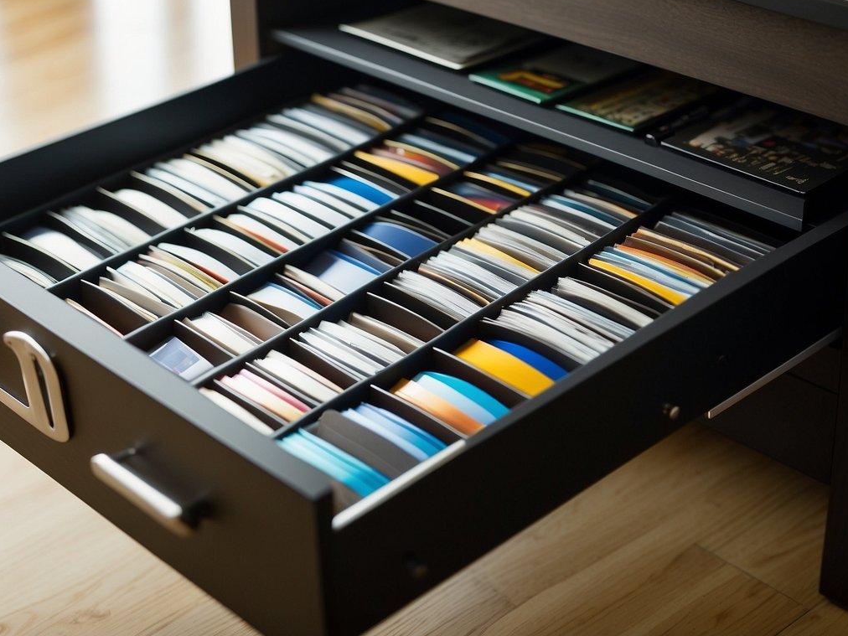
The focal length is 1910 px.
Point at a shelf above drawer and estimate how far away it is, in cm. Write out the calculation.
Location: (566, 127)
Edges: (273, 33), (830, 213)
Span in pixels = √((830 - 273)² + (213 - 33)²) = 585 px
Real span ≈ 49.3 cm
Depth = focal length × real span / span in pixels = 1910 × 49.3 / 585 = 161.0 cm
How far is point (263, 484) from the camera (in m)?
1.20
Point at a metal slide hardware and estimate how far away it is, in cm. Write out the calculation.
Location: (34, 387)
Edges: (4, 333), (68, 438)
Span in pixels = √((68 - 4)² + (438 - 333)²) = 123 px
Real span ≈ 8.7 cm
Depth = focal length × real span / span in pixels = 1910 × 8.7 / 123 = 135.1 cm
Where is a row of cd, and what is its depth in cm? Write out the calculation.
Location: (479, 358)
Edges: (264, 431), (773, 240)
Span in pixels = √((773 - 264)² + (431 - 240)²) = 544 px
Real span ≈ 40.9 cm
Depth = focal length × real span / span in pixels = 1910 × 40.9 / 544 = 143.6 cm
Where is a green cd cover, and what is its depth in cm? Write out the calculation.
Location: (555, 73)
Edges: (473, 81), (636, 63)
Span in pixels = √((636 - 473)² + (81 - 63)²) = 164 px
Real span ≈ 14.8 cm
Depth = focal length × real span / span in pixels = 1910 × 14.8 / 164 = 172.4 cm
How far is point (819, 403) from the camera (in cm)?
171.3
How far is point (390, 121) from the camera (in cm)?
180.4
